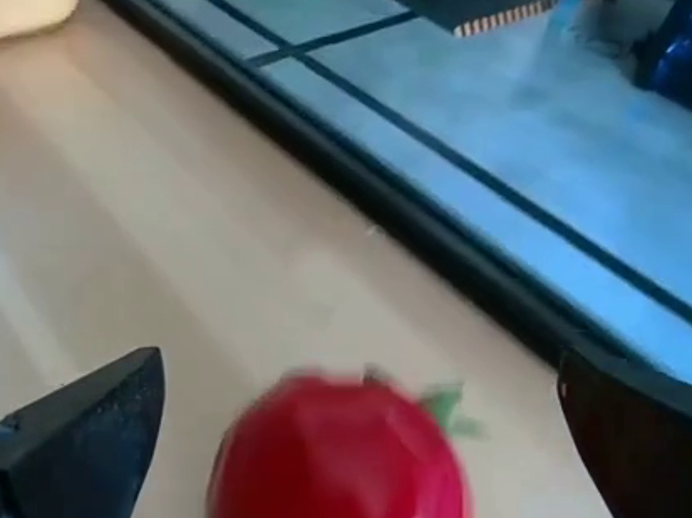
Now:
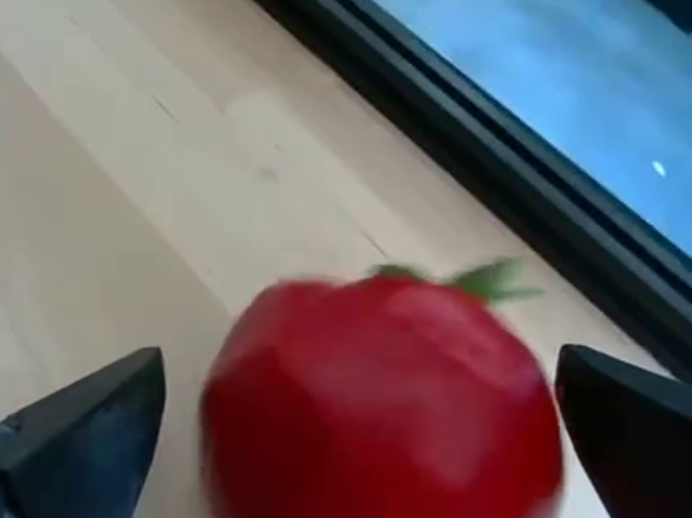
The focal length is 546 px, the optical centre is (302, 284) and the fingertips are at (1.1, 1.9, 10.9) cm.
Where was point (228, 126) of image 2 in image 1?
[294, 281]
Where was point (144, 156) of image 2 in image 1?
[224, 307]
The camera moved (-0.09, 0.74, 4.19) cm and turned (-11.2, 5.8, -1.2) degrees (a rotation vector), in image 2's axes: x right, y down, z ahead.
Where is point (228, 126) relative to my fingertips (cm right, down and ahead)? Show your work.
In image 1: (294, 281)
Lens distortion: small
Without the rotation = (294, 281) rotated by (11.2, -5.8, 1.2) degrees = (239, 172)
Shift in y = 172 - 126 = 46 px
Pixels from centre = 172 - 284 = -112 px
Depth = (focal length * move down - pixels from centre * move ahead) / shift = (546 * 0.74 - (-112) * 4.19) / 46 = (404.04 - (-469.28)) / 46 = 873.32 / 46 = 19.0 cm
Right of the camera = (x - centre x) * depth / focal length = (228 - 302) * 19.0 / 546 = -2.6 cm
Down from the camera = (y - centre y) * depth / focal length = (126 - 284) * 19.0 / 546 = -5.5 cm
Offset = (right, down, depth) - fingertips = (-2.6, -5.5, 19.0) - (1.1, 1.9, 10.9) = (-3.7, -7.4, 8.1) cm
Between the fingers? no
